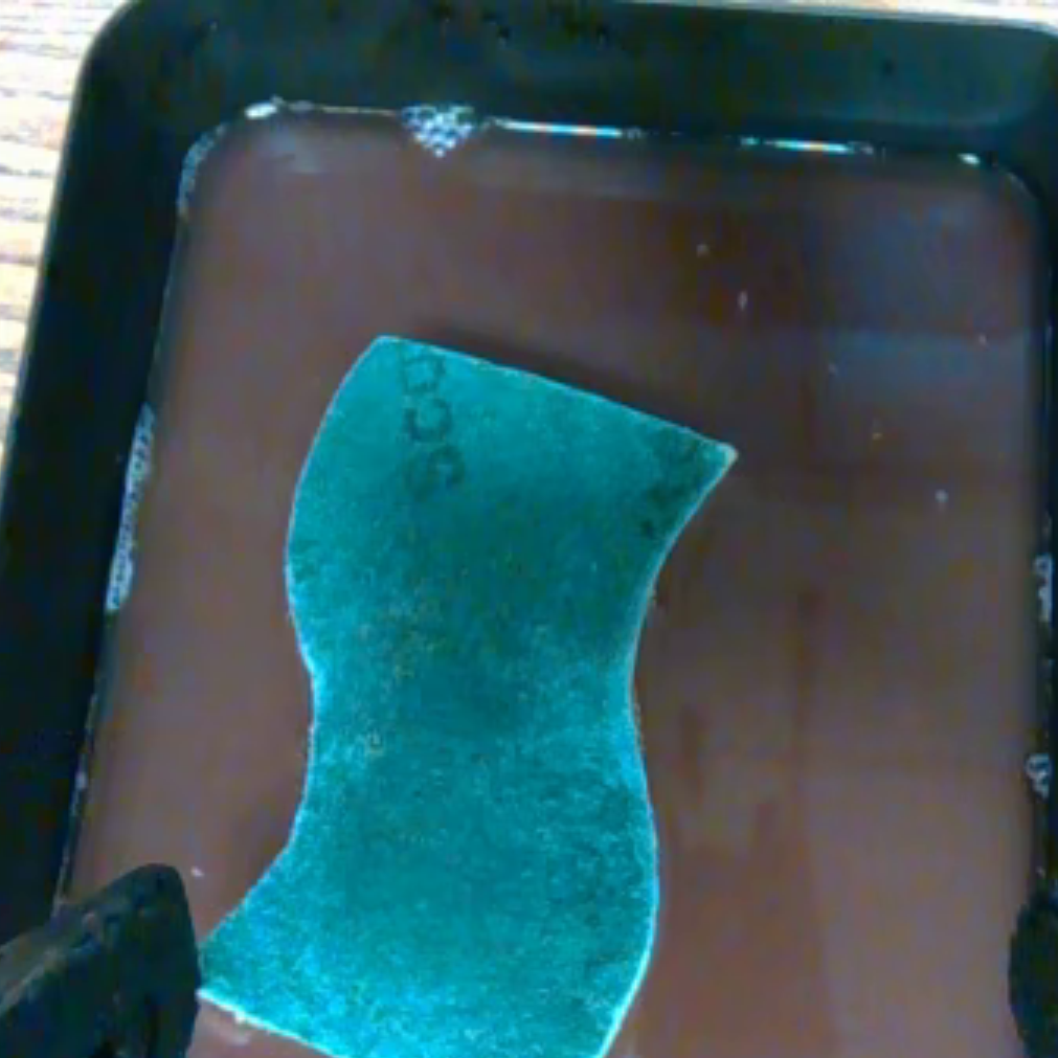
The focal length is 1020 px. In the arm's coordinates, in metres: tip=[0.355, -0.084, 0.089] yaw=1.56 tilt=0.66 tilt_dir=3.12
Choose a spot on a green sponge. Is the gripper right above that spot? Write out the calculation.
Green sponge: pixel (431, 943)
Where the gripper would land: (592, 864)
Offset right in the picture ≈ -0.025 m
Offset up in the picture ≈ -0.012 m
Picture right, in the arm's axes = (cos(yaw), sin(yaw)) = (cos(1.56), sin(1.56)) = (0.011, 1.000)
Picture up, in the arm's axes = (-sin(yaw), cos(yaw)) = (-1.000, 0.011)
Move = offset right × picture right + offset up × picture up = -0.025 × (0.011, 1.000) + (-0.012) × (-1.000, 0.011) = (0.012, -0.025) m
Goal = tip + move = (0.355, -0.084) + (0.012, -0.025) = (0.367, -0.109) m
Distance to move = √(0.012² + (-0.025)²) = 0.028 m
Lined up (within 0.02 m)? 0.028 ≥ 0.02, so no
